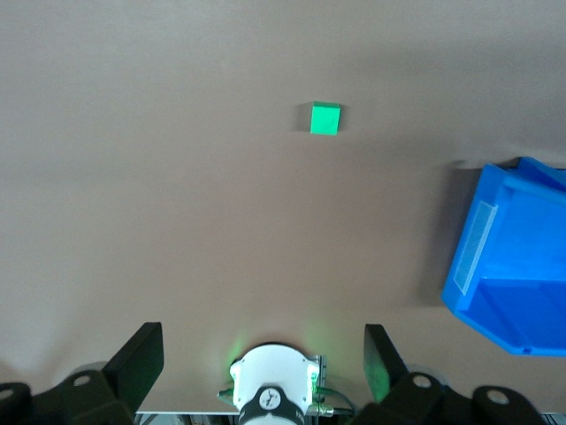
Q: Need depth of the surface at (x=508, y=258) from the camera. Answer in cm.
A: 58cm
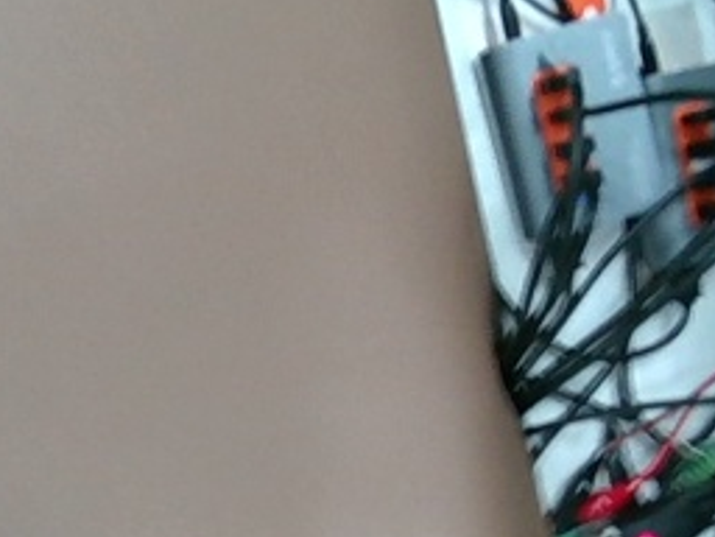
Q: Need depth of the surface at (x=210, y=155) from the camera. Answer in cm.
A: 50cm
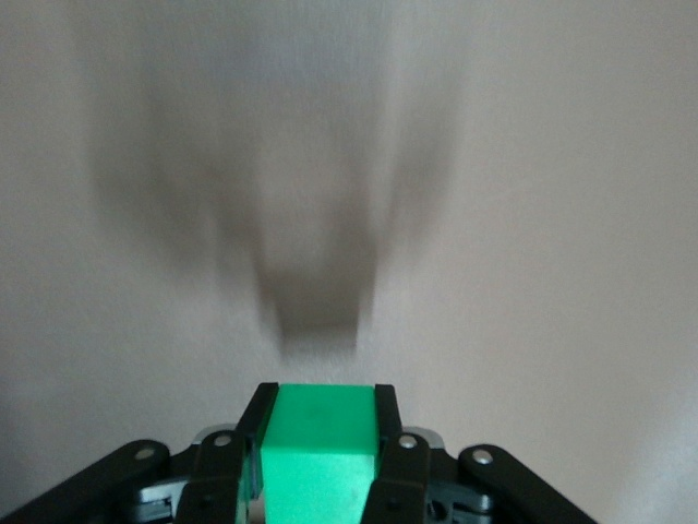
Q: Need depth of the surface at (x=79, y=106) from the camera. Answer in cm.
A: 17cm
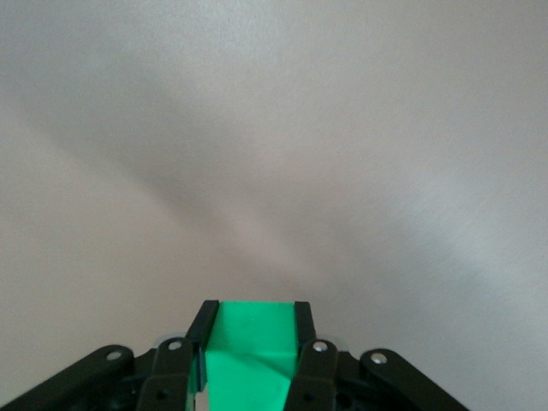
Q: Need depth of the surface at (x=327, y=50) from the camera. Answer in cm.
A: 21cm
